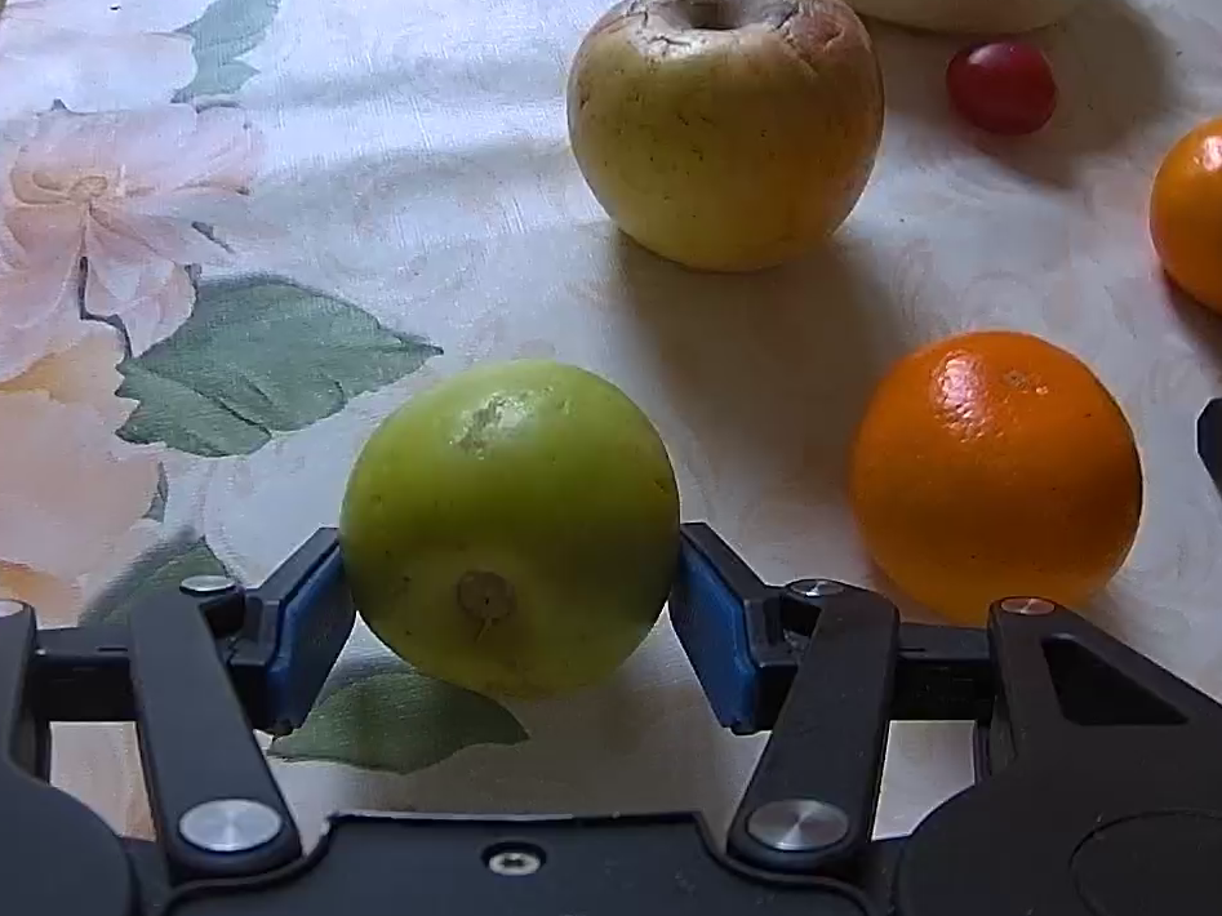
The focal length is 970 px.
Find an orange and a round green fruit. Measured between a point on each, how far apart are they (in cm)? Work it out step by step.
Orange: at (999, 479), depth ≈ 14.2 cm
Round green fruit: at (511, 514), depth ≈ 11.9 cm
Offset in the image plane ≈ 7.9 cm
Depth offset = 14.2 − 11.9 = 2.3 cm
Distance = √(offset in the image plane² + depth offset²) = √(7.9² + 2.3²) = 8.2 cm
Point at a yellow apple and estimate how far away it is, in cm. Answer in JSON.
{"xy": [725, 94], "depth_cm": 17.7}
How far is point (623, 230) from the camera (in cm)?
20.8
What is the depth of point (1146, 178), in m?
0.248
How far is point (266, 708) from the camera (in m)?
0.101
